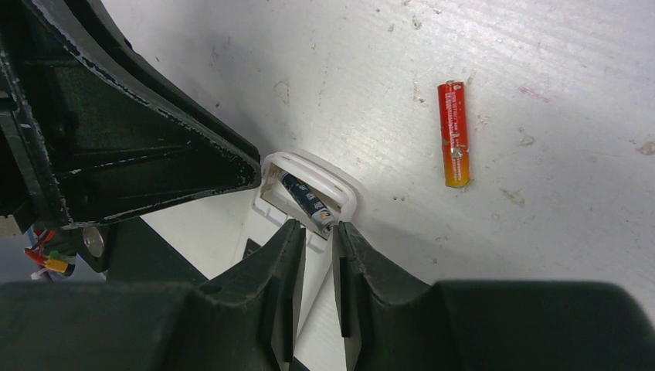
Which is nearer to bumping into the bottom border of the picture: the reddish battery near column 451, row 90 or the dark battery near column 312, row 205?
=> The dark battery
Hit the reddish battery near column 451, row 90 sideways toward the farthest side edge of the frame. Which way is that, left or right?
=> Left
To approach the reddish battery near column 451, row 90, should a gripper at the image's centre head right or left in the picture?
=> Right
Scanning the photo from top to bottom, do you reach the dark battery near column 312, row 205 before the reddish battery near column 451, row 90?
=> No
